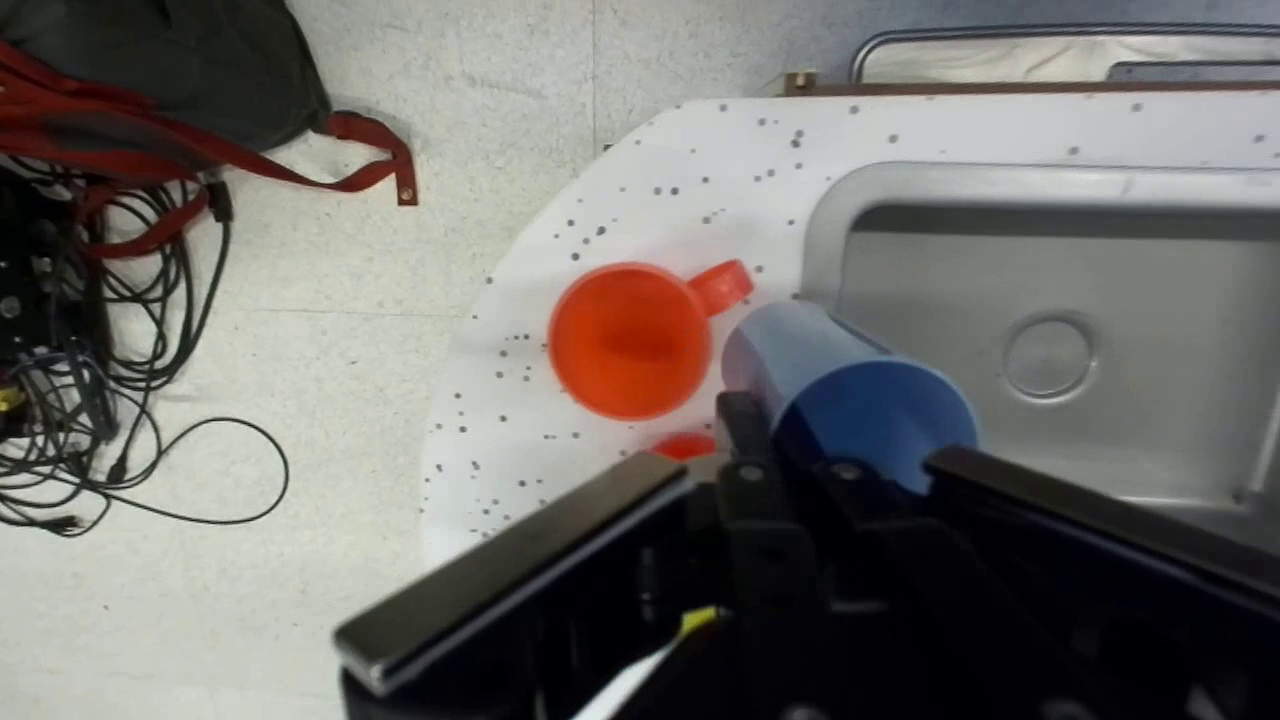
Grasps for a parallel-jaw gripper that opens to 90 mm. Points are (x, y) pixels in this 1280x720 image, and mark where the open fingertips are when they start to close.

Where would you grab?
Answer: [[538, 276], [740, 368]]

